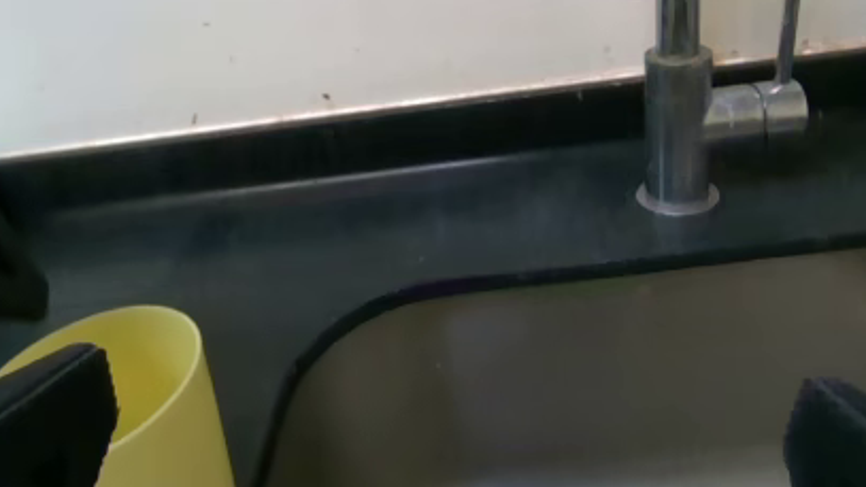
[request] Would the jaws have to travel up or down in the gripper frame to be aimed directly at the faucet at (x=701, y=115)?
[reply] Down
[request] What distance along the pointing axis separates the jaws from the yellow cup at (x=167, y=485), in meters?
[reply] 0.075 m
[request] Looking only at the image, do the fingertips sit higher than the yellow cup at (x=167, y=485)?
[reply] Yes
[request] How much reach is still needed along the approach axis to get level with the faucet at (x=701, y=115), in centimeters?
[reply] 29.1 cm
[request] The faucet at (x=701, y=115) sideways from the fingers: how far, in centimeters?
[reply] Right by 13.7 cm
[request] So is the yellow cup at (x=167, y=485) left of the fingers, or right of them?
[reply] Left
